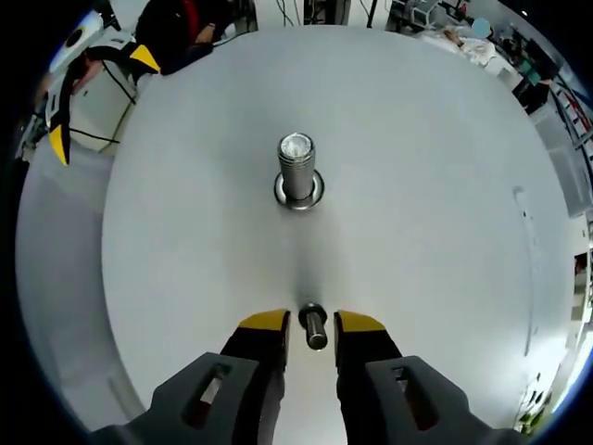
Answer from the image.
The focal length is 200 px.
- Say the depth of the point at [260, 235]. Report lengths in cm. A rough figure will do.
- About 15 centimeters from the camera.
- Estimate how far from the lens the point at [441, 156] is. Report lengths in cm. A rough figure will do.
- Roughly 17 centimeters.
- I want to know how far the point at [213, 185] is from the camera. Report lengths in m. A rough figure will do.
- About 0.16 meters from the camera.
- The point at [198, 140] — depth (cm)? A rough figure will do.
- I'd estimate 17 centimeters.
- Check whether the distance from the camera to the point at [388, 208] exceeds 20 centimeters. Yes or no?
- No.
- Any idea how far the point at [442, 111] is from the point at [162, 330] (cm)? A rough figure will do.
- Around 42 centimeters.
